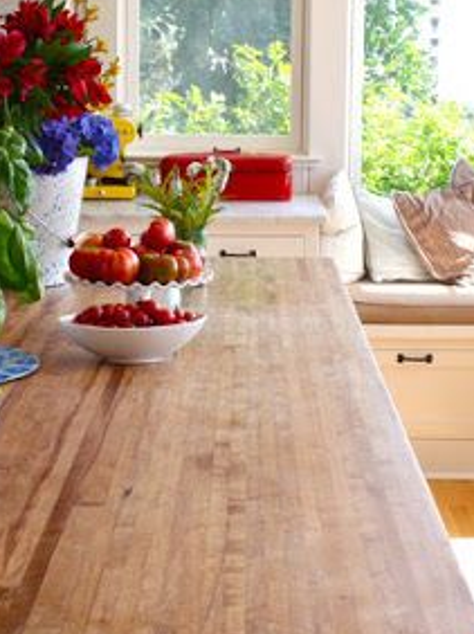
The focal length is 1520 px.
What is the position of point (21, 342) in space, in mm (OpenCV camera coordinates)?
(-360, 43, 2559)

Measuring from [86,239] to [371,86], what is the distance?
119 inches

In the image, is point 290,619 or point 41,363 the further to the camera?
point 41,363

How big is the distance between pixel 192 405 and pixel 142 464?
31 centimetres

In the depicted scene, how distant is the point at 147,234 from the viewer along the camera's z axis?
2952 mm

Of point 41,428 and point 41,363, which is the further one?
point 41,363

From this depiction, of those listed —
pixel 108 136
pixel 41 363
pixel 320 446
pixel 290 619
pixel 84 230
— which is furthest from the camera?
pixel 84 230

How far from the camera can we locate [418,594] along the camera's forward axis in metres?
1.40

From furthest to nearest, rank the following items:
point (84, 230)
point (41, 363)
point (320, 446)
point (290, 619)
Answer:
point (84, 230) → point (41, 363) → point (320, 446) → point (290, 619)

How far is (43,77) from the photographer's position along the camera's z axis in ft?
7.56

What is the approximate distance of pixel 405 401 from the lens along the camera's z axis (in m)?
5.23

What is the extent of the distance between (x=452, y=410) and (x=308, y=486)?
358 centimetres

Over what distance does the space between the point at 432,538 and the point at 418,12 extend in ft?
15.0

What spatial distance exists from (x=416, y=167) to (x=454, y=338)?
99cm

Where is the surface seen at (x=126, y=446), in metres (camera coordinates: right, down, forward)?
(-0.14, 0.16, 1.90)

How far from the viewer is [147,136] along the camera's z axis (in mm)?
5899

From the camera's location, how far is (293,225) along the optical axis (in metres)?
5.21

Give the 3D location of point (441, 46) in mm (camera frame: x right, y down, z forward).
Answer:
(796, -1053, 5876)

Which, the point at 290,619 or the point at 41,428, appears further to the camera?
the point at 41,428

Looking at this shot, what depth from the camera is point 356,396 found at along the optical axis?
7.09 feet

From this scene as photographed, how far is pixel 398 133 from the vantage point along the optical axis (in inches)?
233

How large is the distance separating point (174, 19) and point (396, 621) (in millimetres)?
4762

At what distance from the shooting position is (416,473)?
1.77 meters
